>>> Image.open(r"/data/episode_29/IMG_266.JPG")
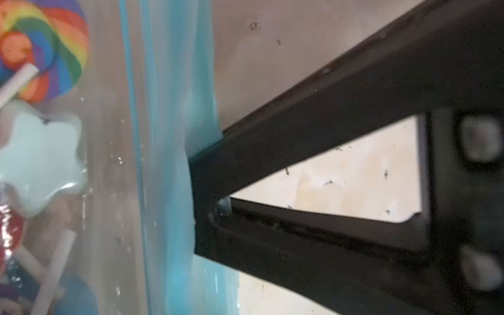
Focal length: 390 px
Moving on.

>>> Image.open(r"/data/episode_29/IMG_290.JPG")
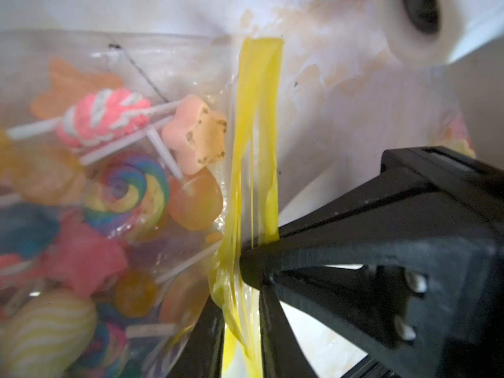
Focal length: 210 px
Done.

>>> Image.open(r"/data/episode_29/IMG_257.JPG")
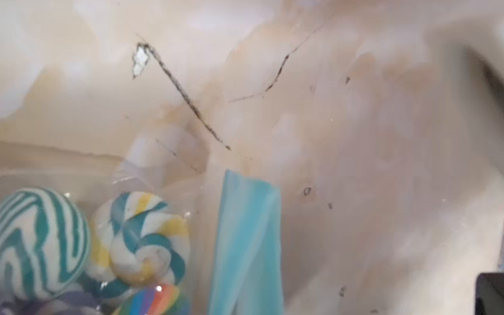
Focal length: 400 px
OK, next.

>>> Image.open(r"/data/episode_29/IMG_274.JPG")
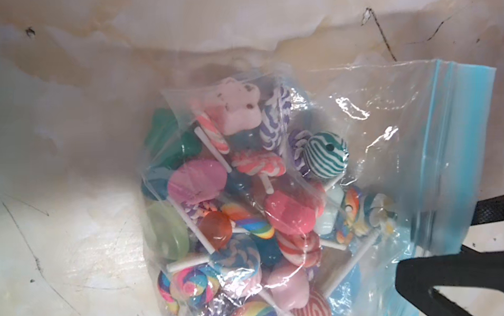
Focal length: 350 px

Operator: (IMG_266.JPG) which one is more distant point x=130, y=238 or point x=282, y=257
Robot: point x=130, y=238
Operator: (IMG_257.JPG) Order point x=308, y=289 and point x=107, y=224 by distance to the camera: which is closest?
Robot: point x=107, y=224
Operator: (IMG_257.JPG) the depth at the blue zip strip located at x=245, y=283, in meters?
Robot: 0.097m
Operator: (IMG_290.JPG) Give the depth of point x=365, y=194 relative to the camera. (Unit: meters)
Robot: 0.093m
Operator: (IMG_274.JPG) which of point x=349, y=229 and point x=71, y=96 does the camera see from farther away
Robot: point x=349, y=229
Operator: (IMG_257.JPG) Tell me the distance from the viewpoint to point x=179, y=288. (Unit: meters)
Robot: 0.096m
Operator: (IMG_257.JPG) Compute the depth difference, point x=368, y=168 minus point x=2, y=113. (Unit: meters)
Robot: 0.073m
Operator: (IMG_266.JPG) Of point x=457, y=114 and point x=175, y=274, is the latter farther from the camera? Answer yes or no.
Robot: yes
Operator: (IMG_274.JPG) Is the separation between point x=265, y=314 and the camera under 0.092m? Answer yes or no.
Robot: no
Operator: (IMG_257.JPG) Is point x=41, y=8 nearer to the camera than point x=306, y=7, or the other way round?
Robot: point x=41, y=8
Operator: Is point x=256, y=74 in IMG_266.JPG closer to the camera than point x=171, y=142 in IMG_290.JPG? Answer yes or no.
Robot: no
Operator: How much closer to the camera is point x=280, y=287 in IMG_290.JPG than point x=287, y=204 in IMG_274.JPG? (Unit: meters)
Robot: 0.055m
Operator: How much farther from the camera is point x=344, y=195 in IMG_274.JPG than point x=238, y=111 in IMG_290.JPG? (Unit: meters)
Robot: 0.075m
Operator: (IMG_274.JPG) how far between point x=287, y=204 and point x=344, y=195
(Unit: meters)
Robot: 0.029m
